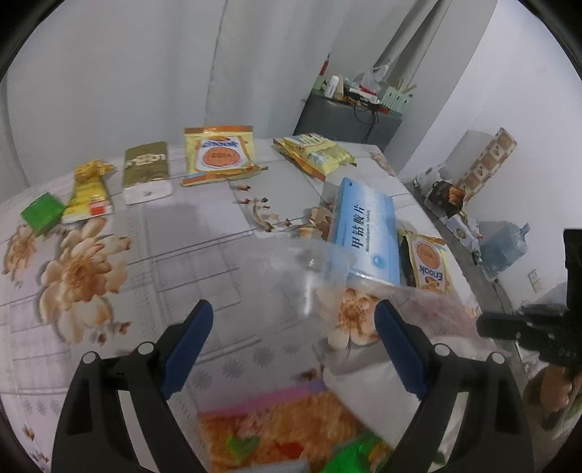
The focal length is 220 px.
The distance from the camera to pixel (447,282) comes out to 10 inches.
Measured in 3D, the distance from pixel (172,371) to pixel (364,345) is 7 inches.
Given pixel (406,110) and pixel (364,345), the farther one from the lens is pixel (406,110).
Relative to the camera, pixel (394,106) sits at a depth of 38 inches.
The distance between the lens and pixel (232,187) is 10 inches.
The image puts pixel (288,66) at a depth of 25 inches.
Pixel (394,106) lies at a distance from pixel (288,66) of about 26 inches.
